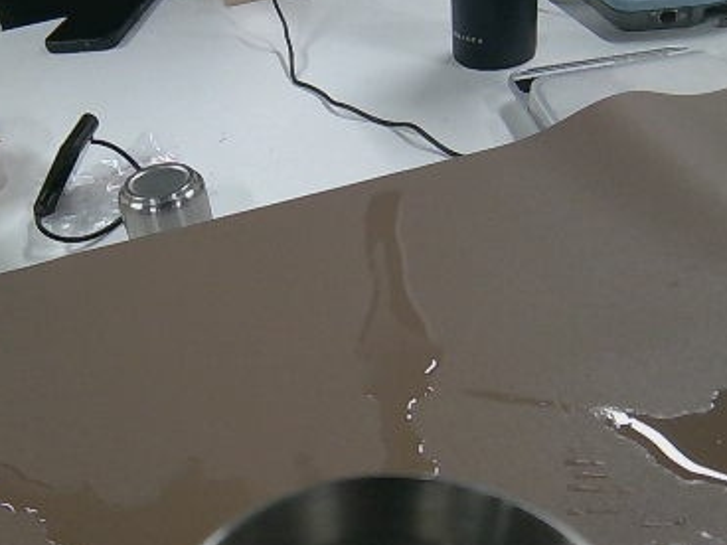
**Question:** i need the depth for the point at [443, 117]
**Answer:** 73 centimeters

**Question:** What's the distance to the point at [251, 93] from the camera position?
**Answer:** 81 centimeters

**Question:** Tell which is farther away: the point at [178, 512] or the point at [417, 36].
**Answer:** The point at [417, 36]

